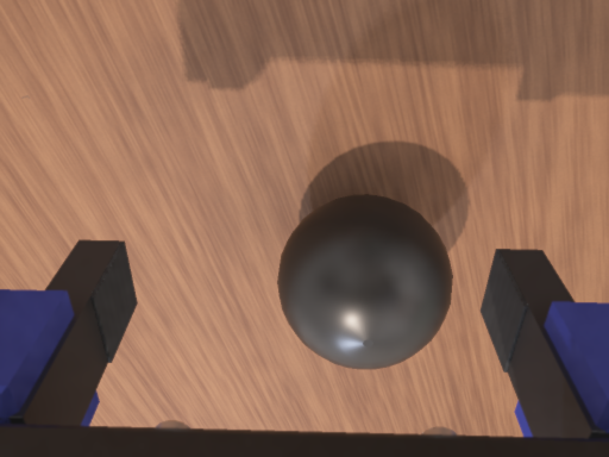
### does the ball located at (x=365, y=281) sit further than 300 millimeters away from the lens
no

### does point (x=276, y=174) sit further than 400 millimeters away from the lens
no

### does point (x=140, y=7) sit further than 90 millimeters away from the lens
yes

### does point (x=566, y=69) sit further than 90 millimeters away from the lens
yes

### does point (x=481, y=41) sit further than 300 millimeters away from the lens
no

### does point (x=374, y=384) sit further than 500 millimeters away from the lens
no

